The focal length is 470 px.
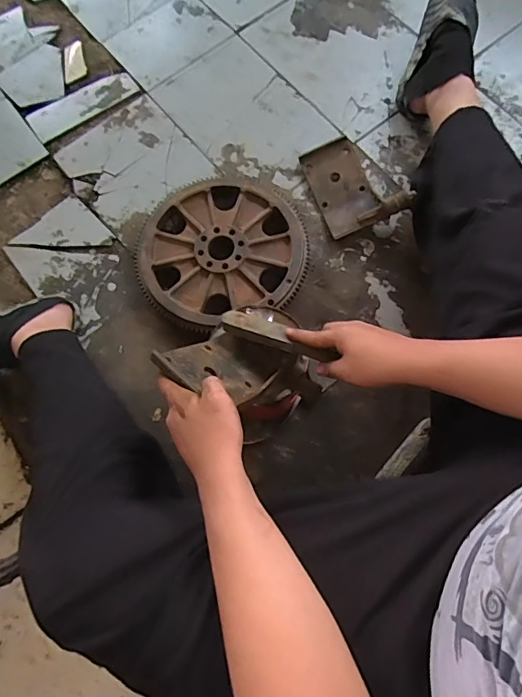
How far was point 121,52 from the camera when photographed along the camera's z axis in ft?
3.249

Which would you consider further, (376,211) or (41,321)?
(376,211)

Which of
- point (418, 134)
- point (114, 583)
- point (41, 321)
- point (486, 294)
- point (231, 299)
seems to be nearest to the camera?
point (114, 583)

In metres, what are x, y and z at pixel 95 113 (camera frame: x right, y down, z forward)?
(-0.343, -0.486, 0.968)

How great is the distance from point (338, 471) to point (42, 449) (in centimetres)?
45.7

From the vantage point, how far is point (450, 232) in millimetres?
714

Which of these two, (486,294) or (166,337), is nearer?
(486,294)

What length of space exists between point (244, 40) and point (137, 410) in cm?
80.3

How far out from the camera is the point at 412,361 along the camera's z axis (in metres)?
0.512

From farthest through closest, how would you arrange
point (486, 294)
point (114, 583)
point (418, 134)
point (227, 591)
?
point (418, 134) → point (486, 294) → point (114, 583) → point (227, 591)

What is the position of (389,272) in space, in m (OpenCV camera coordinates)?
(0.239, -0.142, 0.873)

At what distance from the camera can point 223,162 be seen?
939mm

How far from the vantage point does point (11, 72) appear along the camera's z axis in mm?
980

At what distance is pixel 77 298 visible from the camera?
2.826 feet

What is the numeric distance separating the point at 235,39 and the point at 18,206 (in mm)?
572

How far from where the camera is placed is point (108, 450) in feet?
1.872

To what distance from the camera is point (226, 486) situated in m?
0.446

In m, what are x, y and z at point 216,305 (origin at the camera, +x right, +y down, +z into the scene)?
(-0.079, -0.076, 0.827)

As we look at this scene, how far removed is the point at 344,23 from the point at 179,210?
562mm

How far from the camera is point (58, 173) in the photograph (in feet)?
3.068

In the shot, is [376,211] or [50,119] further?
[50,119]

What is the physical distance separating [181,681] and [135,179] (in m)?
0.832

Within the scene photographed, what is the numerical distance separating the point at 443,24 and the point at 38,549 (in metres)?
1.051
